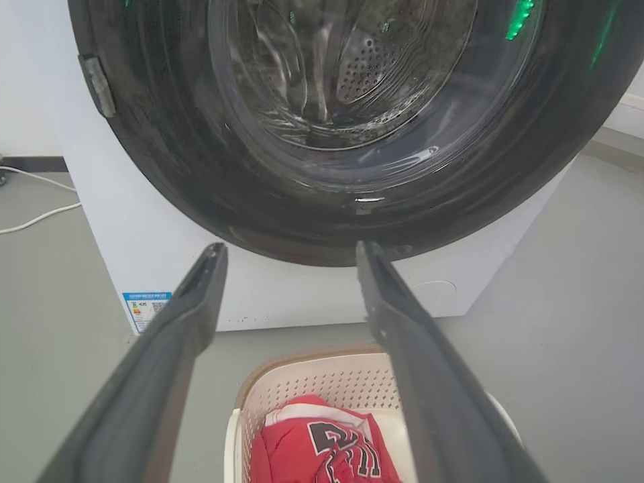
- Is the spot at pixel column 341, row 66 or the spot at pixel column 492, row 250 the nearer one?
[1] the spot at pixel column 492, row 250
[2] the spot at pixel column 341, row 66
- [2] the spot at pixel column 341, row 66
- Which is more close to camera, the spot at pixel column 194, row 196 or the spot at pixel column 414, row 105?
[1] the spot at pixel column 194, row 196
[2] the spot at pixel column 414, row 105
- [1] the spot at pixel column 194, row 196
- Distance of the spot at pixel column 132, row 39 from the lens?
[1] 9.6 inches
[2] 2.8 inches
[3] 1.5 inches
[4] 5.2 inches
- [1] 9.6 inches
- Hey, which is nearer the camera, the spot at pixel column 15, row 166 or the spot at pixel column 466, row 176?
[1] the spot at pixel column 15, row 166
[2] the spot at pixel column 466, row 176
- [2] the spot at pixel column 466, row 176
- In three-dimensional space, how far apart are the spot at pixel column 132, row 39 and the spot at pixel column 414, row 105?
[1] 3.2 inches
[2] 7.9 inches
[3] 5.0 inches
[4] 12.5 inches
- [4] 12.5 inches
